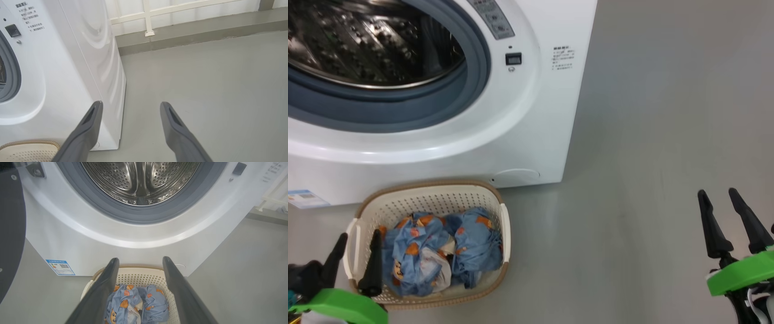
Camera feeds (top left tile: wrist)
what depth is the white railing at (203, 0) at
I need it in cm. Close to 94.2 centimeters.
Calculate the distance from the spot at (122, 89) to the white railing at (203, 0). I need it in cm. Approximately 77.0 centimeters.
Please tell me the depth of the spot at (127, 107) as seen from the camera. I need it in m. Around 0.645 meters.
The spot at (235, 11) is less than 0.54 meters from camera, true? no
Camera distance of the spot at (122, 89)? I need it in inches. Somewhere near 26.2 inches.
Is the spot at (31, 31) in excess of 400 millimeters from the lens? no
